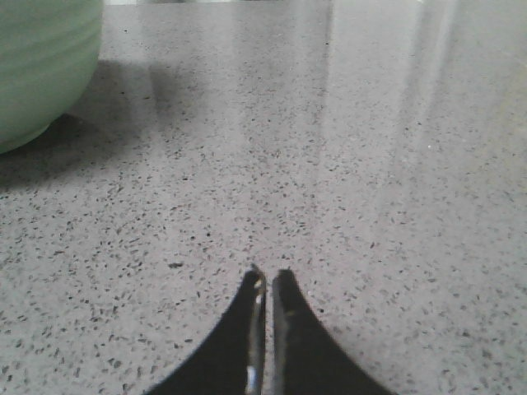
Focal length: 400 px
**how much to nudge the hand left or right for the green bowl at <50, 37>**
It's 4.1 in left.

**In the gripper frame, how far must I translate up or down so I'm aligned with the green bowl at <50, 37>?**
Estimate: 2.8 in up.

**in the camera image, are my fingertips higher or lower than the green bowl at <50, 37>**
The fingertips are lower in the camera image.

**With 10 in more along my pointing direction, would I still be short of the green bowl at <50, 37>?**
no

